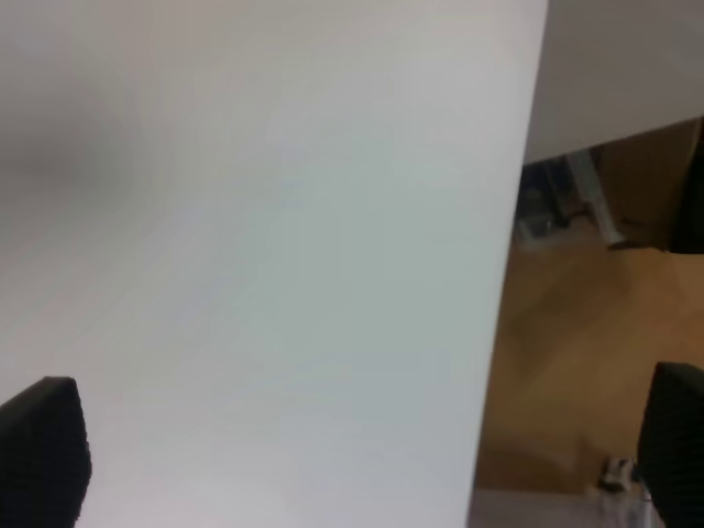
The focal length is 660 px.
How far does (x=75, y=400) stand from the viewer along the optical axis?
0.368 feet

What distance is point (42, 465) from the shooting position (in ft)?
0.33

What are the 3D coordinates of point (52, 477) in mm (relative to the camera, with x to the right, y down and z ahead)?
(-46, 32, 103)

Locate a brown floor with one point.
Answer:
(572, 364)

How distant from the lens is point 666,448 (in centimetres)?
11.4

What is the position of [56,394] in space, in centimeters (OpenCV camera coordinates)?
(-4.7, 2.0, 10.7)

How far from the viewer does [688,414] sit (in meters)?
0.11

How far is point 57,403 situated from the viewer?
0.11 m

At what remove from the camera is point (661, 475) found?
0.381 ft

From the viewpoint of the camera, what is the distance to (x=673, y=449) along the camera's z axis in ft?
0.37

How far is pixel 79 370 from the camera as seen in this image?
9.43 inches
